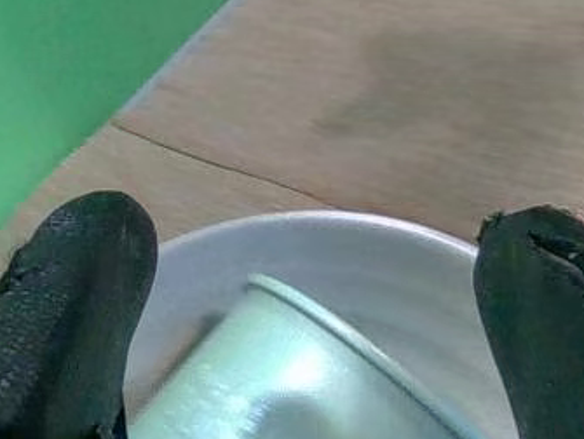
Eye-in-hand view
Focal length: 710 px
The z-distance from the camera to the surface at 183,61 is forty centimetres.
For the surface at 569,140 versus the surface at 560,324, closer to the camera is the surface at 560,324.
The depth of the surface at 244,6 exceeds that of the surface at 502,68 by nine centimetres.
